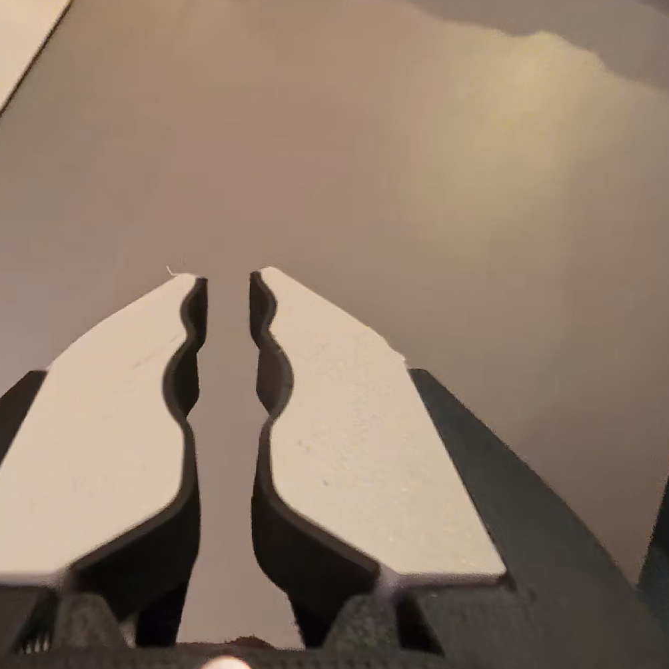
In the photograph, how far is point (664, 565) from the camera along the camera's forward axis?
31.9 cm

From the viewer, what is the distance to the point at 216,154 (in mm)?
306

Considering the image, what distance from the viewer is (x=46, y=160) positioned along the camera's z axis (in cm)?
29.7

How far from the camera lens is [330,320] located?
108 millimetres

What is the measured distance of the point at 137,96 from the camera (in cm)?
31.4

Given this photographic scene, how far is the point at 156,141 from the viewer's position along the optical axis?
305 mm

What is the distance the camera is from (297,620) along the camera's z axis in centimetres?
24.0

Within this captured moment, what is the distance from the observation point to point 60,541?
0.200 ft

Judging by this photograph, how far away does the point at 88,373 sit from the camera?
0.283ft
